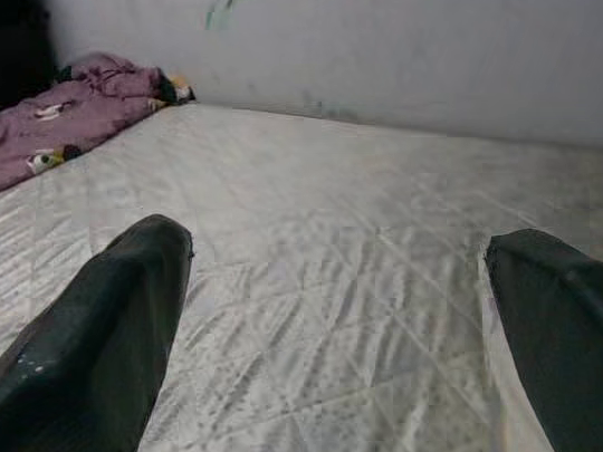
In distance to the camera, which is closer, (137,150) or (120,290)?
(120,290)

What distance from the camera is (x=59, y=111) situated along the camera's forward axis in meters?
1.323

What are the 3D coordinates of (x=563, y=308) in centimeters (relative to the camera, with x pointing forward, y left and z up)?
(7.4, -4.3, -1.3)

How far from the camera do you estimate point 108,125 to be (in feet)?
4.079

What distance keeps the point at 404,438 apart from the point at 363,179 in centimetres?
60.9

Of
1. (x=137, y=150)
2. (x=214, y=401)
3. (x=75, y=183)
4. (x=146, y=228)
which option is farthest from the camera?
(x=137, y=150)

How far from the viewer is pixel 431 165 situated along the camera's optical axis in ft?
3.415

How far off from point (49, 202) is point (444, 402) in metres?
0.843

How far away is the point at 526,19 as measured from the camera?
1.025 metres

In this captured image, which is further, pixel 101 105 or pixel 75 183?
pixel 101 105

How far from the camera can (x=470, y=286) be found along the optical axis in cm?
68.6

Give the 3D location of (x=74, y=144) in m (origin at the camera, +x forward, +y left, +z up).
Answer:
(1.142, 0.572, 0.206)

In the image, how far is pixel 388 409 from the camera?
51.1 cm

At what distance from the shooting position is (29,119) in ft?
4.196

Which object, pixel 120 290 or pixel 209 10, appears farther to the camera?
pixel 209 10

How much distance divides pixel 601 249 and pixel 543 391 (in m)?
0.818

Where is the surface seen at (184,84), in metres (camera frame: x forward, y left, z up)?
(1.473, 0.379, 0.462)

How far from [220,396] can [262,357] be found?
0.073 meters

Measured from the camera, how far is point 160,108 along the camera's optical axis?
1.423m

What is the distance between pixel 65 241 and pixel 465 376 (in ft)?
2.268

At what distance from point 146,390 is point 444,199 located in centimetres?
89.3

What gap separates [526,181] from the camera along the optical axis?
962 millimetres

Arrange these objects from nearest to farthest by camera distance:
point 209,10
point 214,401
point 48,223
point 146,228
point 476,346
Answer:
point 146,228, point 214,401, point 476,346, point 48,223, point 209,10
